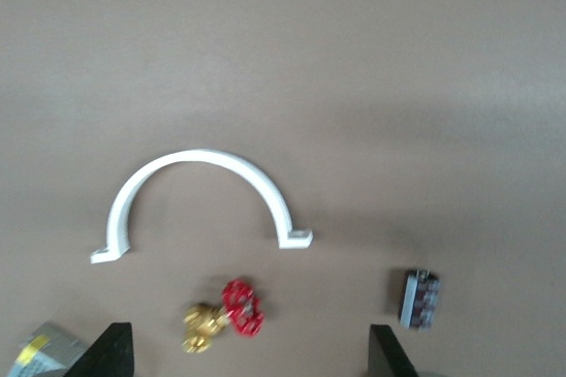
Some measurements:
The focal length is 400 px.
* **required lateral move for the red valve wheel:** left
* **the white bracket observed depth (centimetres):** 34.8
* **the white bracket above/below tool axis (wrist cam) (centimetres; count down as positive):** -0.9
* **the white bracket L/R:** right
